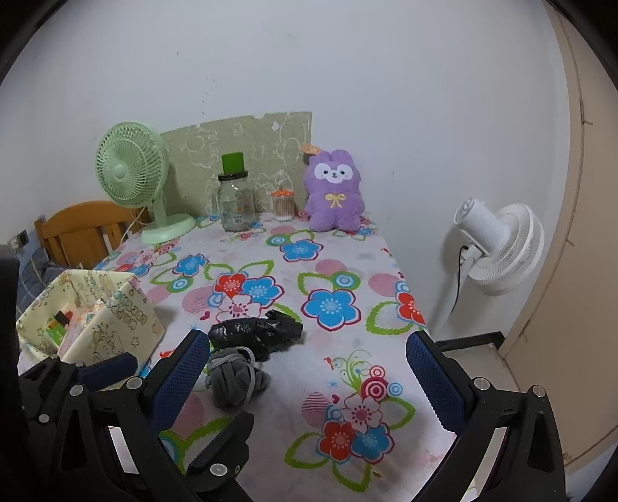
<question>Left or right: which direction should I push the green desk fan to widen its gap from the photo's centre line?
A) left
B) right</question>
<answer>A) left</answer>
<question>If this camera image were flipped horizontally once, which side of the purple plush rabbit would the green desk fan be on: right or left?
A) right
B) left</question>
<answer>A) right</answer>
<question>Suppose a fan blew on the pale yellow cartoon-print fabric box @ (127,324) from the side that faces away from the centre of the picture. Which way would it get pushed, right or left?
A) left
B) right</question>
<answer>B) right</answer>
